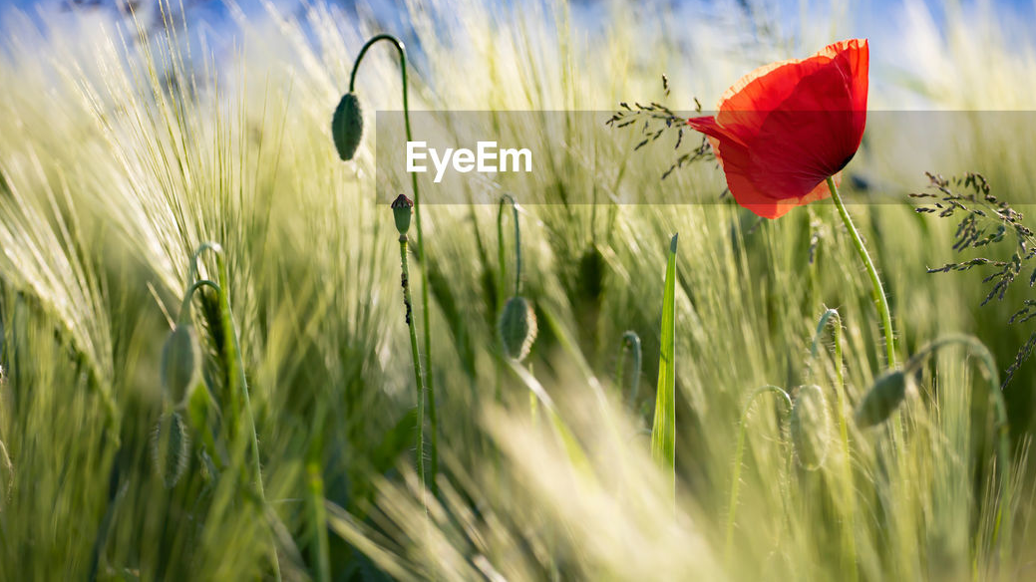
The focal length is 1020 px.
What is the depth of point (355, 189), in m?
0.442
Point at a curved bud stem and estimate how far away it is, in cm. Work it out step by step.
Pixel: (421, 248)
Endpoints: (386, 33), (432, 489)
Span in the image = sqrt((432 - 386)^2 + (489 - 33)^2) = 458 px
Actual span: about 14.5 cm
Distance from the camera = focal length * actual span / span in the image = 1020 * 14.5 / 458 = 32.3 cm
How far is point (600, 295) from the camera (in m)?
0.442
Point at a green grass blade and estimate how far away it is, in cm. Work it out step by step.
Pixel: (667, 374)
Endpoints: (670, 494), (675, 233)
Span in the image = sqrt((675 - 670)^2 + (494 - 233)^2) = 261 px
Actual span: about 7.4 cm
Distance from the camera = focal length * actual span / span in the image = 1020 * 7.4 / 261 = 28.9 cm
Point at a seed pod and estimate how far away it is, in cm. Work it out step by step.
Pixel: (810, 427)
Endpoints: (809, 385), (812, 468)
Span in the image = sqrt((812 - 809)^2 + (468 - 385)^2) = 83 px
Actual span: about 2.1 cm
Distance from the camera = focal length * actual span / span in the image = 1020 * 2.1 / 83 = 25.8 cm
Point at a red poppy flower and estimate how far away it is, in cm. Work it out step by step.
Pixel: (791, 127)
Endpoints: (730, 189), (867, 42)
Span in the image = sqrt((867 - 730)^2 + (189 - 42)^2) = 201 px
Actual span: about 5.7 cm
Distance from the camera = focal length * actual span / span in the image = 1020 * 5.7 / 201 = 28.9 cm
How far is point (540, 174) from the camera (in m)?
0.427
